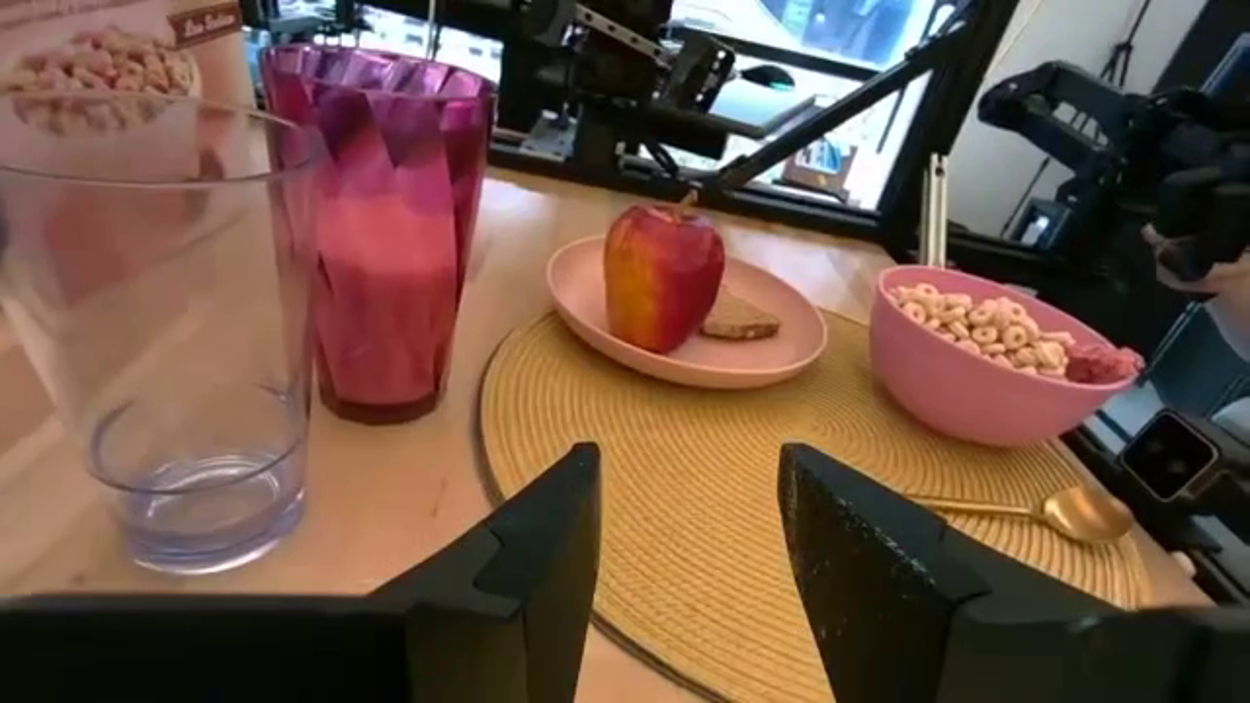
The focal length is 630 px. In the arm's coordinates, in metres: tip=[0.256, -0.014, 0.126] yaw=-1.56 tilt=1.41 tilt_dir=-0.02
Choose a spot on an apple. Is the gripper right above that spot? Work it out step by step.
Apple: at (661, 274)
Where the gripper would land: below the image
Gap right in the image: about 0.021 m
Gap up in the image: about 0.260 m
Image right, in the arm's axes = (cos(yaw), sin(yaw)) = (cos(-1.56), sin(-1.56)) = (0.011, -1.000)
Image up, in the arm's axes = (-sin(yaw), cos(yaw)) = (1.000, 0.011)
Move = gap right * image right + gap up * image up = 0.021 * (0.011, -1.000) + 0.260 * (1.000, 0.011) = (0.260, -0.018) m
New position = tip + move = (0.256, -0.014) + (0.260, -0.018) = (0.516, -0.032) m
Distance to move = sqrt(0.260^2 + (-0.018)^2) = 0.261 m
Lined up (within 0.02 m)? 0.261 >= 0.02, so no
